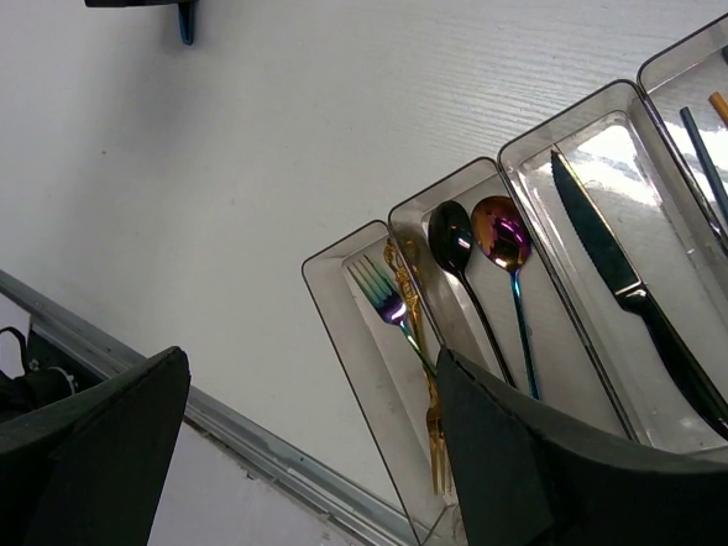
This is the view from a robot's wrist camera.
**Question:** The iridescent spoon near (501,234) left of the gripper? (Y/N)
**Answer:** N.

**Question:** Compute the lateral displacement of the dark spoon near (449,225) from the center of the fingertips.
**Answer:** Right 9.1 cm.

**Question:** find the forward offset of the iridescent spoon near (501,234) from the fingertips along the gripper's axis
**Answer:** Approx. 16.2 cm.

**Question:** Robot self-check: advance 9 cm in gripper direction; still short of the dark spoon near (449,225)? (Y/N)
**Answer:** Y.

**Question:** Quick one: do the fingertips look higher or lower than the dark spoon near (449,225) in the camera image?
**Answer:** Lower.

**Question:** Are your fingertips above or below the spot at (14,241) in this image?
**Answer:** Below.

